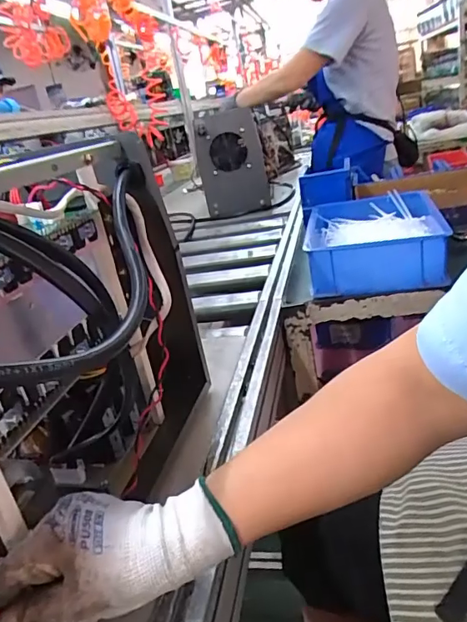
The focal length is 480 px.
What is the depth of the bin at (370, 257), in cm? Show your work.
Edges: (303, 245), (447, 245)
Real size: about 24.8 cm
Size in pixels = 447 - 303 = 144 px
Depth = focal length * real size / size in pixels = 480 * 24.8 / 144 = 82.7 cm
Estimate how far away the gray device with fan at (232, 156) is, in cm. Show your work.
Edges: (219, 111), (242, 214)
Real size: about 31.9 cm
Size in pixels = sqrt((242 - 219)^2 + (214 - 111)^2) = 106 px
Depth = focal length * real size / size in pixels = 480 * 31.9 / 106 = 144.5 cm
